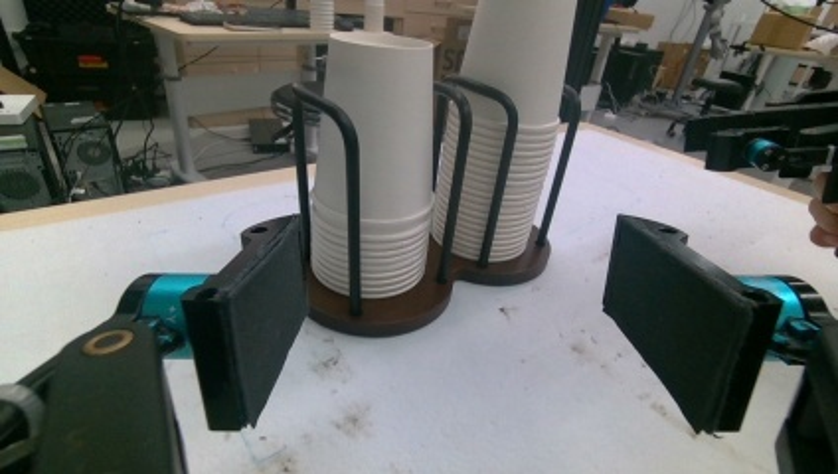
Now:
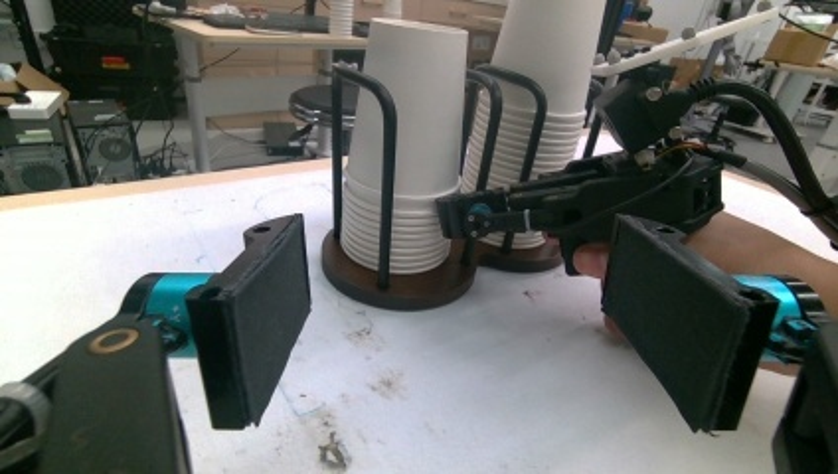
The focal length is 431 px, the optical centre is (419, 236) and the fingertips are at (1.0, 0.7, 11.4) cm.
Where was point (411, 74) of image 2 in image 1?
[373, 94]
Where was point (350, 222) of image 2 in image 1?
[319, 246]
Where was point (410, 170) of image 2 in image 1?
[376, 193]
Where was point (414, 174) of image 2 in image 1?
[381, 197]
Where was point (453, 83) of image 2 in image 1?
[419, 101]
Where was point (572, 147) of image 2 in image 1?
[546, 157]
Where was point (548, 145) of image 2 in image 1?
[521, 157]
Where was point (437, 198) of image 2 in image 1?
[407, 221]
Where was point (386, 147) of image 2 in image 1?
[349, 172]
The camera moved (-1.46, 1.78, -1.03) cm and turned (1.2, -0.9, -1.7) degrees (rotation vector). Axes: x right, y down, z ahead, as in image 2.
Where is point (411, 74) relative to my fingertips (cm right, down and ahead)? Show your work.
Same point in image 1: (373, 94)
Lens distortion: small
Without the rotation = (373, 94) rotated by (-1.2, 0.9, 1.7) degrees = (384, 103)
Parallax in y = 103 - 74 = 29 px
Pixels from centre = 103 - 236 = -133 px
Depth = (focal length · move down - pixels from centre · move ahead) / parallax = (431 · 1.78 - (-133) · (-1.03)) / 29 = (767.18 - 136.99) / 29 = 630.19 / 29 = 21.7 cm
Right of the camera = (x - centre x) · depth / focal length = (411 - 419) · 21.7 / 431 = -0.4 cm
Down from the camera = (y - centre y) · depth / focal length = (74 - 236) · 21.7 / 431 = -8.2 cm
From the fingertips = (right, down, depth) - fingertips = (-0.4, -8.2, 21.7) - (1.0, 0.7, 11.4) = (-1.4, -8.9, 10.3) cm
If I closed now, would that point be between the fingertips? no
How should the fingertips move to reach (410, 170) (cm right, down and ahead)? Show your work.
Same point in image 1: (376, 193)
Lens distortion: small
Without the rotation = (376, 193) rotated by (-1.2, 0.9, 1.7) degrees = (384, 201)
Parallax in y = 201 - 170 = 31 px
Pixels from centre = 201 - 236 = -35 px
Depth = (focal length · move down - pixels from centre · move ahead) / parallax = (431 · 1.78 - (-35) · (-1.03)) / 31 = (767.18 - 36.05) / 31 = 731.13 / 31 = 23.6 cm
Right of the camera = (x - centre x) · depth / focal length = (410 - 419) · 23.6 / 431 = -0.5 cm
Down from the camera = (y - centre y) · depth / focal length = (170 - 236) · 23.6 / 431 = -3.6 cm
From the fingertips = (right, down, depth) - fingertips = (-0.5, -3.6, 23.6) - (1.0, 0.7, 11.4) = (-1.5, -4.3, 12.2) cm
If I closed now, would that point be between the fingertips? no
